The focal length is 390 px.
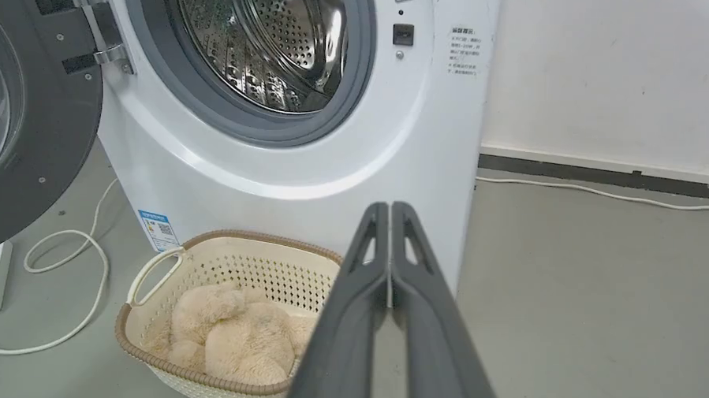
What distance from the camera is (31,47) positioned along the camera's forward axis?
472 mm

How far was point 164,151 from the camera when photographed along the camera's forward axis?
62.5 centimetres

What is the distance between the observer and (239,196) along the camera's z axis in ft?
2.058

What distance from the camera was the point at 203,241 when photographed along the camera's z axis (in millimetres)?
661

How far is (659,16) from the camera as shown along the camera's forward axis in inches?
28.33

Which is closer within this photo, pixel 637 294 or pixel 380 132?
pixel 380 132

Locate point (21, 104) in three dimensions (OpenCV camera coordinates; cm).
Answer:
(-40.6, -11.6, 48.4)

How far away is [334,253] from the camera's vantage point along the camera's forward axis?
618 mm

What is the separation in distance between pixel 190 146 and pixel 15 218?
0.241 m

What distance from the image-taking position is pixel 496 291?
73.1 centimetres

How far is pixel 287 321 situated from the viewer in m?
0.605

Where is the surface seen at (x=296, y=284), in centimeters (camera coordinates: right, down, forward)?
(-9.8, 14.6, 67.4)

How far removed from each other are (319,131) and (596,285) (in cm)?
60.8

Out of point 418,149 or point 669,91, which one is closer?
point 418,149

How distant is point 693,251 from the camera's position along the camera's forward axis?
762mm

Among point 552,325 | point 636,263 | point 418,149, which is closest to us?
point 418,149

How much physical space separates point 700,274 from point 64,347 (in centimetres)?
118.6

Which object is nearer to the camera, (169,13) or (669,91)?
(169,13)

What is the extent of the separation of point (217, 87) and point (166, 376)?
0.419 m

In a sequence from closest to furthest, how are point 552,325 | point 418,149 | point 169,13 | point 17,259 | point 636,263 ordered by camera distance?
point 418,149
point 169,13
point 552,325
point 636,263
point 17,259

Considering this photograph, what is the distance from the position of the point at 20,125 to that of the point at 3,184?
8.1cm

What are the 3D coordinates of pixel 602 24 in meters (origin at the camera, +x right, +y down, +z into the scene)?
(0.520, -0.368, 0.765)

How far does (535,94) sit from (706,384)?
2.128 ft
